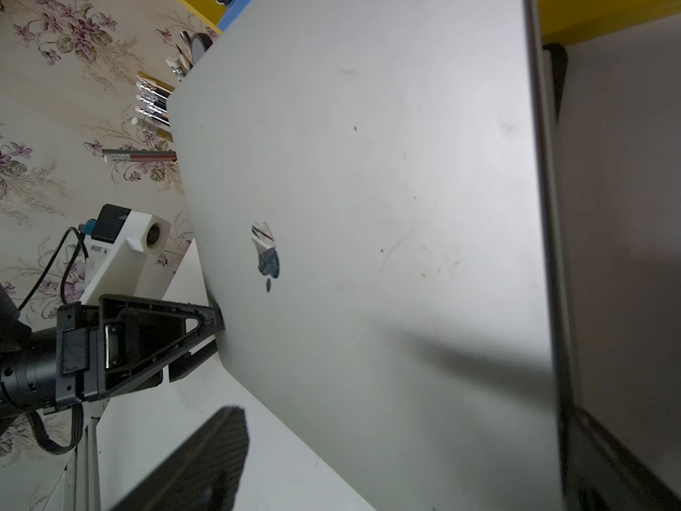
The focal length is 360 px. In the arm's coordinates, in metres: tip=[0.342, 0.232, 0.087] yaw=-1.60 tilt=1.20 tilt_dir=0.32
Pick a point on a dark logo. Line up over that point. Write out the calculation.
Dark logo: at (267, 256)
Going straight down, the gripper lands at: (446, 437)
Error right in the picture ≈ -0.088 m
Error up in the picture ≈ 0.080 m
Picture right, in the arm's axes = (cos(yaw), sin(yaw)) = (cos(-1.60), sin(-1.60)) = (-0.029, -1.000)
Picture up, in the arm's axes = (-sin(yaw), cos(yaw)) = (1.000, -0.029)
Move = error right × picture right + error up × picture up = -0.088 × (-0.029, -1.000) + 0.080 × (1.000, -0.029) = (0.083, 0.086) m
New position = tip + move = (0.342, 0.232) + (0.083, 0.086) = (0.425, 0.318) m
Distance to move = √(0.083² + 0.086²) = 0.120 m
Lined up before moving (within 0.02 m)? 0.120 ≥ 0.02, so no
